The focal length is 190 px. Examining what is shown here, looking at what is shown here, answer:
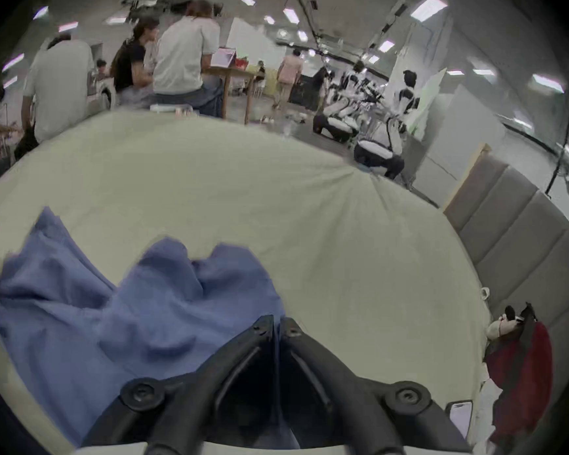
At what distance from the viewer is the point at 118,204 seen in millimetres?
223

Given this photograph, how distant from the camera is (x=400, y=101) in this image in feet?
5.397

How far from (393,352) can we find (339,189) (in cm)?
36.0

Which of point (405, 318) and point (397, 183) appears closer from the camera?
point (405, 318)

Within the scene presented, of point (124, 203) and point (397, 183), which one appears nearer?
point (124, 203)

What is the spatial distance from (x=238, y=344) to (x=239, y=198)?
263mm

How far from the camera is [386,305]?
0.223 m

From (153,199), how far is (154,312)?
20.5 centimetres

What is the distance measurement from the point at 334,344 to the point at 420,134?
3258 millimetres

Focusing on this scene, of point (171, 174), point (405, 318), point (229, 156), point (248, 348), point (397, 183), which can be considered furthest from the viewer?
point (397, 183)

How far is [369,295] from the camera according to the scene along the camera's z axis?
229mm

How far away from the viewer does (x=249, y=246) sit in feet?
0.784

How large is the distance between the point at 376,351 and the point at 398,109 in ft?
8.354

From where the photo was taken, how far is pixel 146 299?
4.92 inches

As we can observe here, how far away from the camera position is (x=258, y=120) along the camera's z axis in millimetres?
2745

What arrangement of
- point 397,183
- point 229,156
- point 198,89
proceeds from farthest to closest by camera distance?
1. point 397,183
2. point 198,89
3. point 229,156

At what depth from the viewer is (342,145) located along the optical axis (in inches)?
113.33

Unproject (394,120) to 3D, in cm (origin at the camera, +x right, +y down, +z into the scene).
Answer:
(141.4, -139.3, 188.4)

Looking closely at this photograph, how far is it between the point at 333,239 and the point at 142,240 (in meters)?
0.282

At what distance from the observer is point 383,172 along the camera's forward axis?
2.209 meters

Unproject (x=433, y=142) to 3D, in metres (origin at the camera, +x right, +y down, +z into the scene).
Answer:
(1.991, -1.172, 1.824)

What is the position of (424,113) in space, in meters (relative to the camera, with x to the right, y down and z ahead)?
(2.235, -1.844, 2.075)

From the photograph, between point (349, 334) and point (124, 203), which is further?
point (124, 203)
